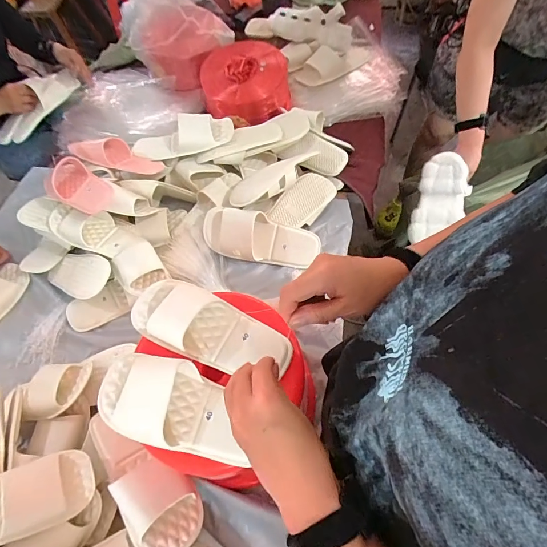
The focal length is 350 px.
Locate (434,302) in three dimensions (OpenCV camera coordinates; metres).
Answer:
(0.114, 0.020, 0.249)

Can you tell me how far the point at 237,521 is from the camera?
598mm

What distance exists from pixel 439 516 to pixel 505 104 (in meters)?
1.318

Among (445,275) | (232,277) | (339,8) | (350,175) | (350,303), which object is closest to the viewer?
(445,275)

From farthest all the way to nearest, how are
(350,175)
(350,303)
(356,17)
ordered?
(356,17) → (350,175) → (350,303)

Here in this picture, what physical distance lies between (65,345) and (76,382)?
163 millimetres

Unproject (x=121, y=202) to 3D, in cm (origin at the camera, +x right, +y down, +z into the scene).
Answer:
(-35.0, -16.2, 80.5)

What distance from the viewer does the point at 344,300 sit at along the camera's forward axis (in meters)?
0.338

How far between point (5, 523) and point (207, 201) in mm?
687

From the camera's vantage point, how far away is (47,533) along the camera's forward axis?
50.5 cm

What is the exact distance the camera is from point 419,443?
0.201 m

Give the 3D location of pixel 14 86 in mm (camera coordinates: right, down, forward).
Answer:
(-821, -593, 1110)

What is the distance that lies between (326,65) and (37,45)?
3.522ft

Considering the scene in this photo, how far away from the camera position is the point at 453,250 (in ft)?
0.837

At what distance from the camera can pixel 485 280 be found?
0.700 ft

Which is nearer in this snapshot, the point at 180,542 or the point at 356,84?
the point at 180,542

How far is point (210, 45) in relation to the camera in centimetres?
123.2

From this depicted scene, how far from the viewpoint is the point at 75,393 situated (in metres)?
0.647

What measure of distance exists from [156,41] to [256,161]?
63.4 centimetres

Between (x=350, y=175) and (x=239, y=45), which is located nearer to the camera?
(x=350, y=175)

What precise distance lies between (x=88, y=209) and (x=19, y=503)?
1.791 ft

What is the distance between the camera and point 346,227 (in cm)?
90.8

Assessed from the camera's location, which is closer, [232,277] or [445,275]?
[445,275]
